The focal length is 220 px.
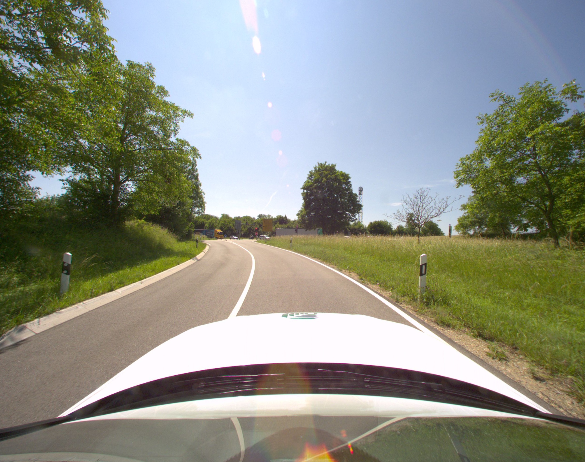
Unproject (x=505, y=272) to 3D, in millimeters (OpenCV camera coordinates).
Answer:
(5734, 1155, 6006)

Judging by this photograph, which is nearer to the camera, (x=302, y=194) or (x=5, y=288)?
(x=5, y=288)

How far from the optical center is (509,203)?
37.9ft

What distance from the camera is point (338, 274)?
7597 millimetres

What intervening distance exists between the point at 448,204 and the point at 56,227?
74.5 ft

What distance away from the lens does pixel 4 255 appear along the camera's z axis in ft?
22.2

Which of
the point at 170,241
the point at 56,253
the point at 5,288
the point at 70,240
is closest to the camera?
the point at 5,288

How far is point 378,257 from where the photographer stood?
11553 mm

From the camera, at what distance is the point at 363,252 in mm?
13587

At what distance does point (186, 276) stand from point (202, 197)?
40.6m

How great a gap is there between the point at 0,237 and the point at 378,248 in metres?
14.6

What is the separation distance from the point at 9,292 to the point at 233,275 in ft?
17.8

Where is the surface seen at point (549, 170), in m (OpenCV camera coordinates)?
(12.64, -2.92, 10.96)

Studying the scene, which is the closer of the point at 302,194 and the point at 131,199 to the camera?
the point at 131,199

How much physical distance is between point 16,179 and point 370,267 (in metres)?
12.2

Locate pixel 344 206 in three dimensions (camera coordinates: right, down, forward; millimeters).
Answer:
(8576, -4160, 39157)

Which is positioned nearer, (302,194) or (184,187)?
(184,187)

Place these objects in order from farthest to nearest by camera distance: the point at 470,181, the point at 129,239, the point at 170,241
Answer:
the point at 170,241
the point at 129,239
the point at 470,181

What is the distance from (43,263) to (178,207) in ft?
88.1

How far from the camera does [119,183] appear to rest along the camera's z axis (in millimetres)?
14540

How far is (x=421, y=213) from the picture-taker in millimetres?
18601

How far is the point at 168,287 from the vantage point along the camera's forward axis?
21.2ft

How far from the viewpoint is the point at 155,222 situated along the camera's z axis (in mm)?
27033
